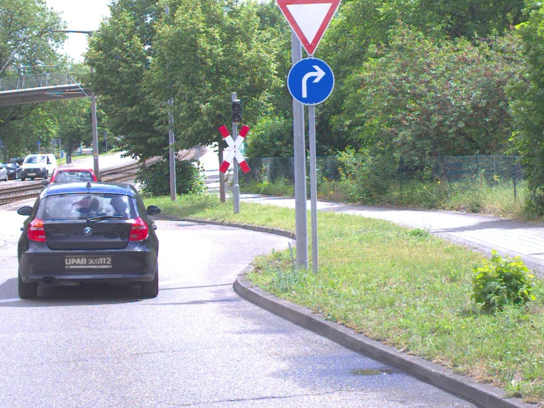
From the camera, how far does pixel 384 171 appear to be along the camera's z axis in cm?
3702

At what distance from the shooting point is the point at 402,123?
36679mm

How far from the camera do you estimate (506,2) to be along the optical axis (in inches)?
1679

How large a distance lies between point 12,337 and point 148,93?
112ft

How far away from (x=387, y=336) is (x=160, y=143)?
36.2 metres

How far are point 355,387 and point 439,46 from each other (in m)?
27.7

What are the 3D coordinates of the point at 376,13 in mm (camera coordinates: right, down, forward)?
(3379, -6103, 43852)

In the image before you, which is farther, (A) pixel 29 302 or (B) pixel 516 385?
(A) pixel 29 302

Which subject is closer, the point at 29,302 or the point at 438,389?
the point at 438,389

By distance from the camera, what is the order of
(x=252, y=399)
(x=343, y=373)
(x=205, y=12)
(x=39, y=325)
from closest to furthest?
1. (x=252, y=399)
2. (x=343, y=373)
3. (x=39, y=325)
4. (x=205, y=12)

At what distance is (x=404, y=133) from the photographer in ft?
120

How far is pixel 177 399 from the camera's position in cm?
970

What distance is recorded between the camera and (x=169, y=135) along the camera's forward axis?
1866 inches

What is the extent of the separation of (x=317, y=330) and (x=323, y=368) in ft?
7.56

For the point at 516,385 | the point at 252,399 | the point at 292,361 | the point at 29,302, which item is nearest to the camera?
the point at 516,385

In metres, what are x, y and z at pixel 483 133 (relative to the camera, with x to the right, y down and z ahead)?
(5.63, -1.88, 36.12)

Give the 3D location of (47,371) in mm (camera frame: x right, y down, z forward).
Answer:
(-1809, 1345, 10979)

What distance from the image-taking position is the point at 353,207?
119ft

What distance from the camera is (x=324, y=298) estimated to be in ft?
48.7

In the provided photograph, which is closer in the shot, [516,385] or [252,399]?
[516,385]

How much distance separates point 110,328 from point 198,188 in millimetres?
33624

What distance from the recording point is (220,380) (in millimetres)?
10415

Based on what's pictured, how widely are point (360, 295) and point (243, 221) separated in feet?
62.4
